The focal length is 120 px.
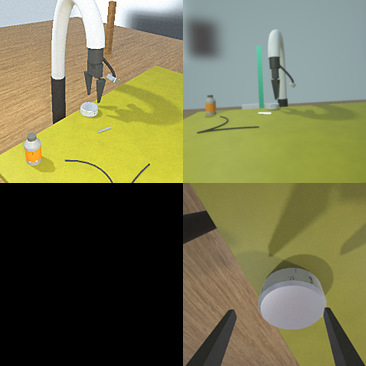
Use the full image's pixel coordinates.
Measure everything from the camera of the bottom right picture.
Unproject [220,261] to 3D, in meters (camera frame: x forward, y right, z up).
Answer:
(0.939, -0.380, 0.100)

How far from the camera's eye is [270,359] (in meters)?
1.715

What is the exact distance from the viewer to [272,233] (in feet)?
0.449

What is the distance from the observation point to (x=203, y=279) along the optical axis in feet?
3.429

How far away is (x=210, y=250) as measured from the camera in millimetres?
893

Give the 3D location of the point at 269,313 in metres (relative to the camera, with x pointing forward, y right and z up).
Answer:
(0.158, -0.005, -0.047)

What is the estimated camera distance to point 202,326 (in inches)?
55.24

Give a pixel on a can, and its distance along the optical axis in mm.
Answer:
[292, 298], 142 mm

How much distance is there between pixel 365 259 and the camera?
0.141 metres

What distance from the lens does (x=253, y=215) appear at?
0.421 feet

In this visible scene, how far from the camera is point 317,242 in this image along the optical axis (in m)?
0.137
